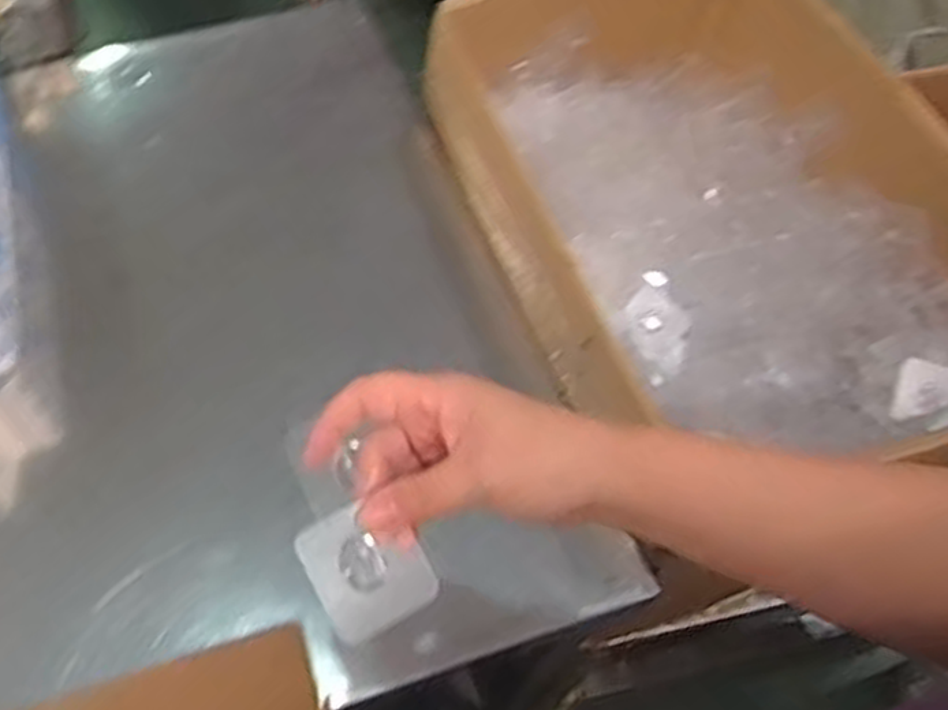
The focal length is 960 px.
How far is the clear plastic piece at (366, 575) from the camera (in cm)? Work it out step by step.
Edge pixels: (338, 508), (397, 625)
Real span ~ 6.2 cm
Span in pixels = sqrt((397 - 338)**2 + (625 - 508)**2) = 131 px
Distance = focal length * real span / span in pixels = 960 * 6.2 / 131 = 45.4 cm
